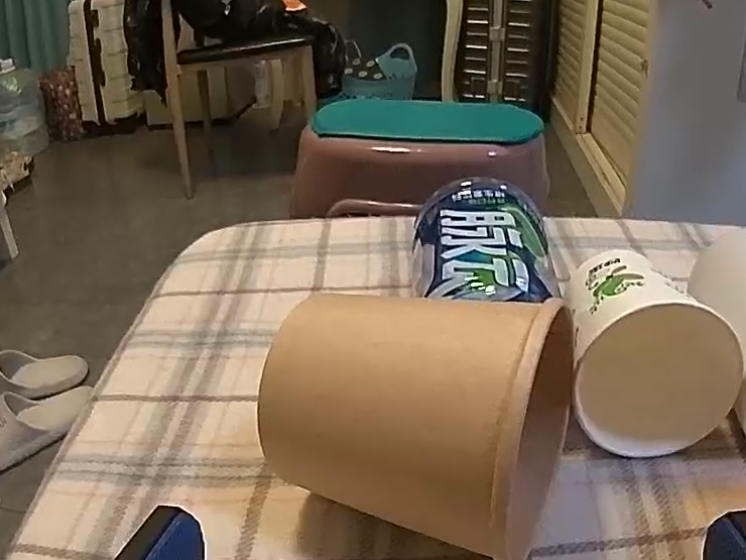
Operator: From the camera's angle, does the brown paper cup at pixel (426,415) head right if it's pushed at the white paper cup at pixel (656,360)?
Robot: yes
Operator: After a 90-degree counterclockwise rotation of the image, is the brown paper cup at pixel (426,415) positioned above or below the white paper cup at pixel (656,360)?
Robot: below
